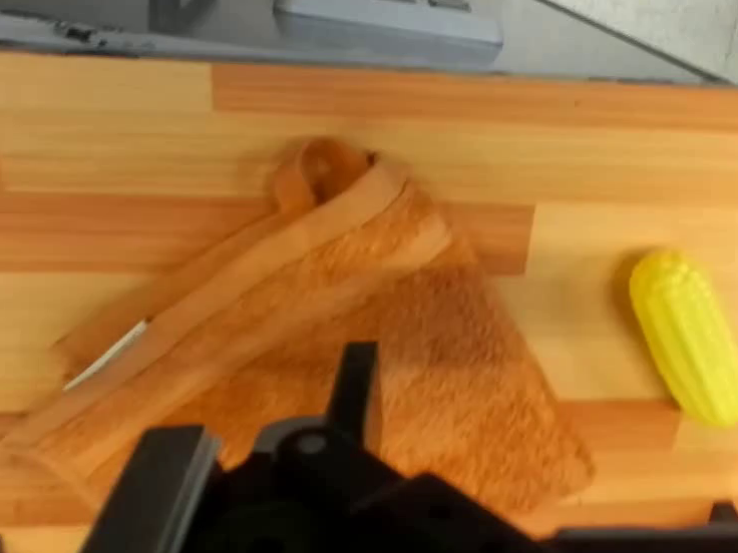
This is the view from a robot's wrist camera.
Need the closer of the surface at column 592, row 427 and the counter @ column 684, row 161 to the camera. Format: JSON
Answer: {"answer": "counter @ column 684, row 161"}
